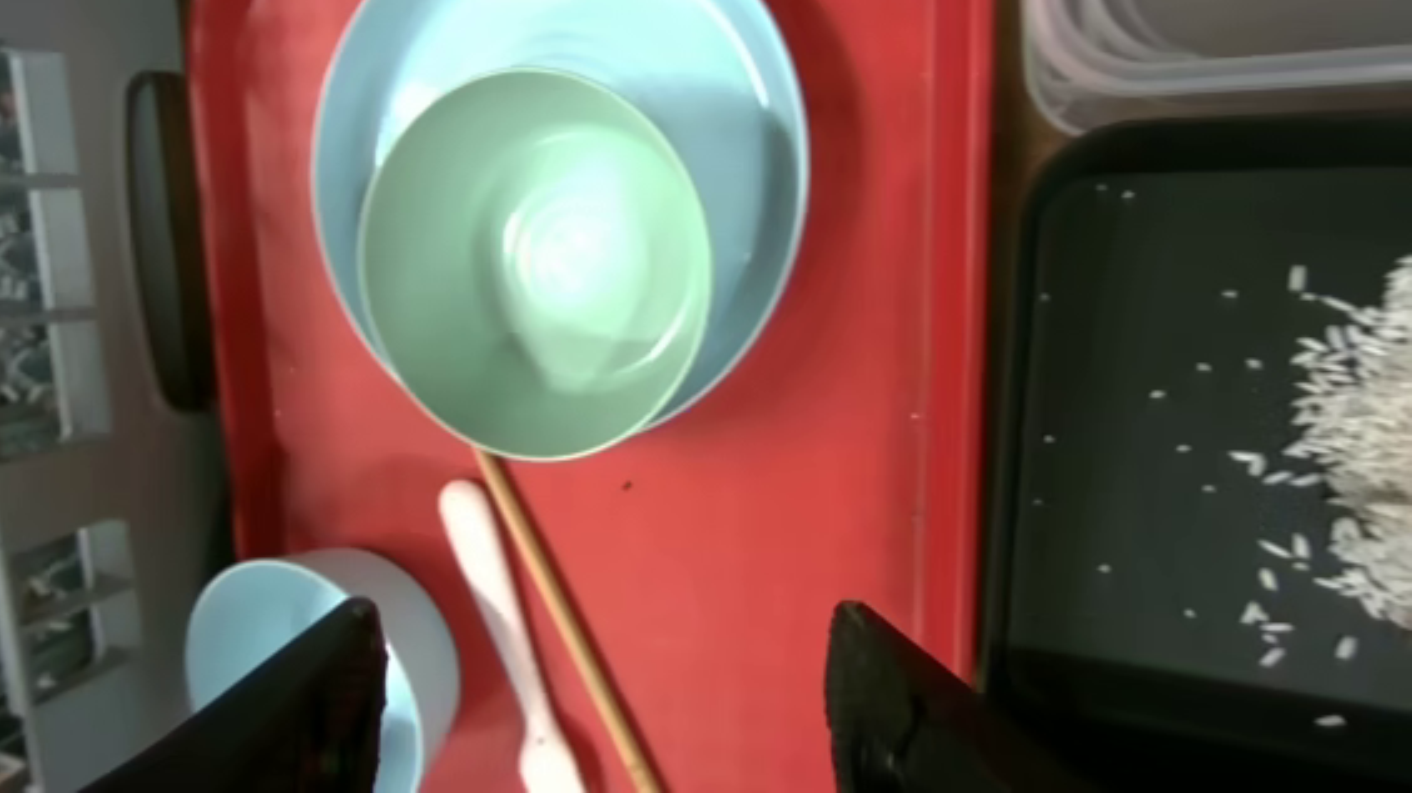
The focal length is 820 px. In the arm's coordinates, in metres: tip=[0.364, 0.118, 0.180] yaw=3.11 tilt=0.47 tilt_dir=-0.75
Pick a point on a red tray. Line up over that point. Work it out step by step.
Red tray: at (787, 504)
Where the gripper would land: (806, 381)
Error right in the picture ≈ -0.005 m
Error up in the picture ≈ -0.043 m
Picture right, in the arm's axes = (cos(yaw), sin(yaw)) = (cos(3.11), sin(3.11)) = (-1.000, 0.032)
Picture up, in the arm's axes = (-sin(yaw), cos(yaw)) = (-0.032, -1.000)
Move = error right * picture right + error up * picture up = -0.005 * (-1.000, 0.032) + (-0.043) * (-0.032, -1.000) = (0.006, 0.043) m
Goal = tip + move = (0.364, 0.118) + (0.006, 0.043) = (0.370, 0.161) m
Distance to move = sqrt(0.006^2 + 0.043^2) = 0.043 m
Lined up before moving (within 0.02 m)? 0.043 >= 0.02, so no
